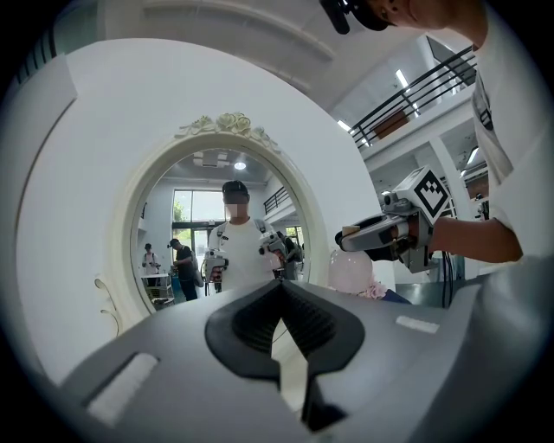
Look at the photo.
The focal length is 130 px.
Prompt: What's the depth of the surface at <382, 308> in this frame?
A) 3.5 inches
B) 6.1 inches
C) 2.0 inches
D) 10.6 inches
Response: C

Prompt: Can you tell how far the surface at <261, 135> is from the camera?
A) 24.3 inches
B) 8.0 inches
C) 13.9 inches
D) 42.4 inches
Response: C

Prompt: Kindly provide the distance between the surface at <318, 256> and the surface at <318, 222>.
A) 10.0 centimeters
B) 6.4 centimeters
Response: A

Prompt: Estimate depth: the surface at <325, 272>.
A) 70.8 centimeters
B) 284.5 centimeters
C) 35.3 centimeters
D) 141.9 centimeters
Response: C

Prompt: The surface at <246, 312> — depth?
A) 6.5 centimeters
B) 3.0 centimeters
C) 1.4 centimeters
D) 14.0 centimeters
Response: A

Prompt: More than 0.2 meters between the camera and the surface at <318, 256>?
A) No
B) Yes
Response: B

